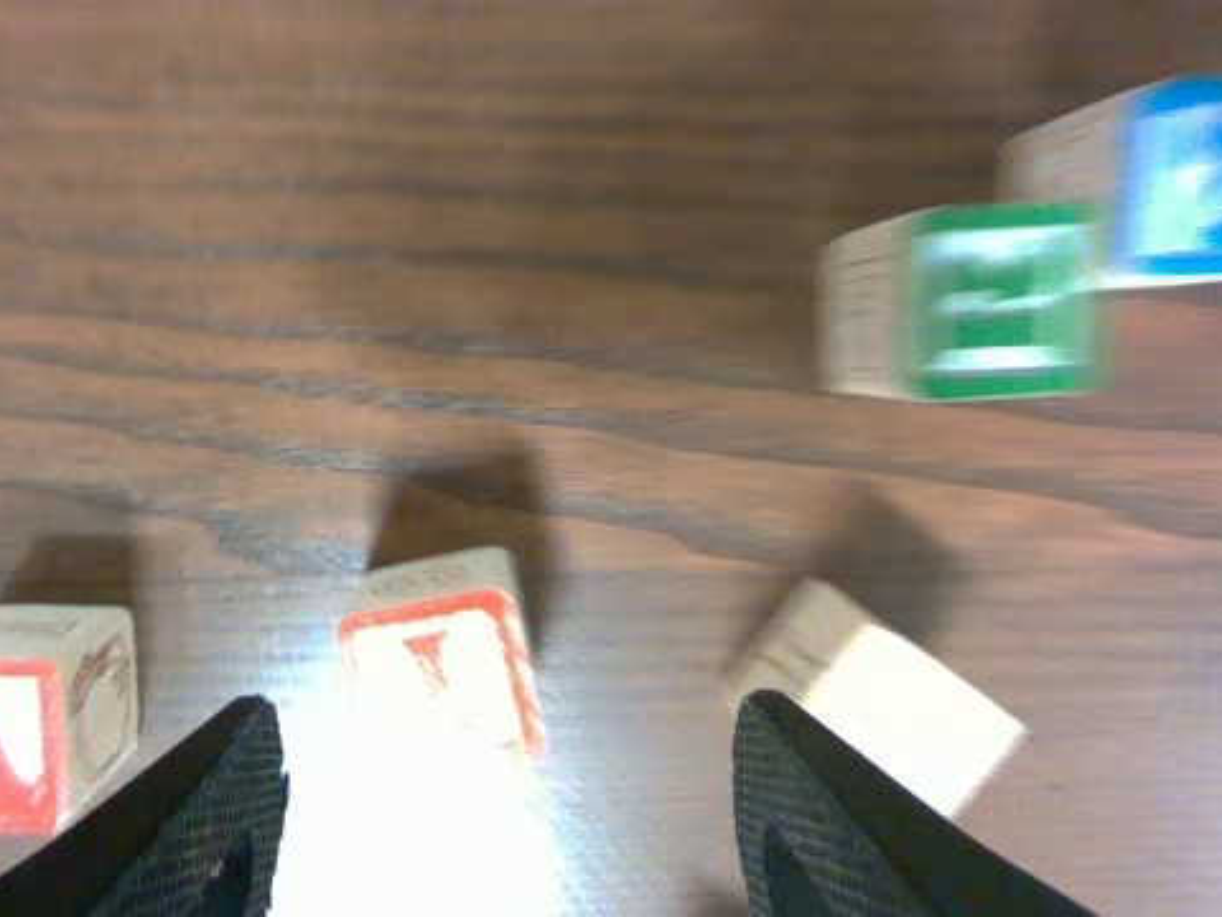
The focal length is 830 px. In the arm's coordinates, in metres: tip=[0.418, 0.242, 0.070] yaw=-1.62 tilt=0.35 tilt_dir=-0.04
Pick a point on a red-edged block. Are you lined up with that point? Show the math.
Red-edged block: at (434, 635)
Going straight down, the gripper lands at: (497, 647)
Gap right in the picture ≈ -0.010 m
Gap up in the picture ≈ 0.002 m
Picture right, in the arm's axes = (cos(yaw), sin(yaw)) = (cos(-1.62), sin(-1.62)) = (-0.049, -0.999)
Picture up, in the arm's axes = (-sin(yaw), cos(yaw)) = (0.999, -0.049)
Move = gap right · picture right + gap up · picture up = -0.010 · (-0.049, -0.999) + 0.002 · (0.999, -0.049) = (0.002, 0.010) m
Goal = tip + move = (0.418, 0.242) + (0.002, 0.010) = (0.420, 0.252) m
Distance to move = √(0.002² + 0.010²) = 0.010 m
Lined up (within 0.02 m)? 0.010 < 0.02, so yes
